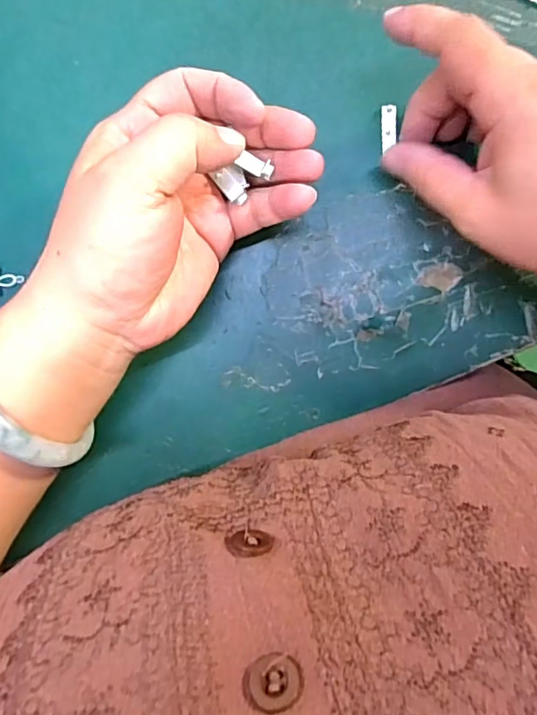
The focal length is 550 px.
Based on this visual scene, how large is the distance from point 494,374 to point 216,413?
0.146 m

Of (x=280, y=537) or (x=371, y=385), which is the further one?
(x=371, y=385)

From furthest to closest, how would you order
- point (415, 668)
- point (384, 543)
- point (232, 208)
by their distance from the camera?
point (232, 208) → point (384, 543) → point (415, 668)

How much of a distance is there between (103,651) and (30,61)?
0.257 meters

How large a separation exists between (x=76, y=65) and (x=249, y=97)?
0.361ft

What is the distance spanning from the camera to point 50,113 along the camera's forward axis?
0.265 meters

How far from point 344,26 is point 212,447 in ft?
0.714

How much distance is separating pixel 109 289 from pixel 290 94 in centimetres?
14.3

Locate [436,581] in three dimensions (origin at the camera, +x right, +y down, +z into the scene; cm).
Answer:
(4.6, 6.0, 15.6)

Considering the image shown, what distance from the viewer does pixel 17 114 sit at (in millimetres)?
267

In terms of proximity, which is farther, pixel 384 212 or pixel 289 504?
pixel 384 212

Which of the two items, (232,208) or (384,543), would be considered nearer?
(384,543)

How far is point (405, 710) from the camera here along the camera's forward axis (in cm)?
14.0

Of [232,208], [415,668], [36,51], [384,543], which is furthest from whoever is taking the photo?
[36,51]

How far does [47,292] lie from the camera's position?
0.197 metres

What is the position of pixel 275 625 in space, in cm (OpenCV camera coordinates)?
(0.3, 7.0, 15.7)

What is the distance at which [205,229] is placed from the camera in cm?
23.3

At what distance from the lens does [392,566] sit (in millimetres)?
163

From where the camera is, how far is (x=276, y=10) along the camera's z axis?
10.15 inches

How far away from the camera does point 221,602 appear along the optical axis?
0.163 metres

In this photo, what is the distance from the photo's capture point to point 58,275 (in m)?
0.193

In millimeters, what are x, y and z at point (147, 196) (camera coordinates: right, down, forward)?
(-39, -53, 179)

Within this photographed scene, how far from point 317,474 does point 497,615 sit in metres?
0.067
